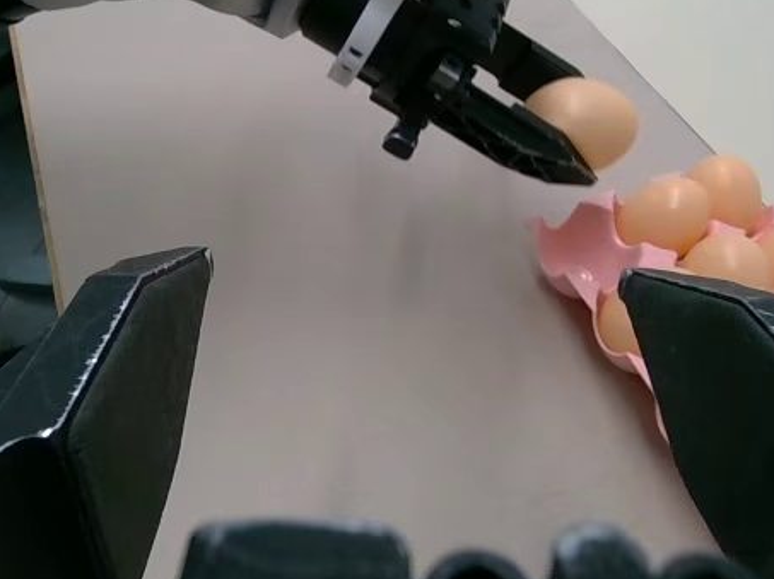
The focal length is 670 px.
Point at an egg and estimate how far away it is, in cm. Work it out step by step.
Position in the image: (590, 111)
Endpoints: (555, 82), (628, 151)
Apparent size = sqrt((628 - 555)**2 + (151 - 82)**2) = 100 px
Actual size ~ 4.7 cm
Distance = focal length * actual size / apparent size = 670 * 4.7 / 100 = 31.5 cm
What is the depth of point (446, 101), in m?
0.267
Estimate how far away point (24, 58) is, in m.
0.387
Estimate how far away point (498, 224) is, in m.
0.354
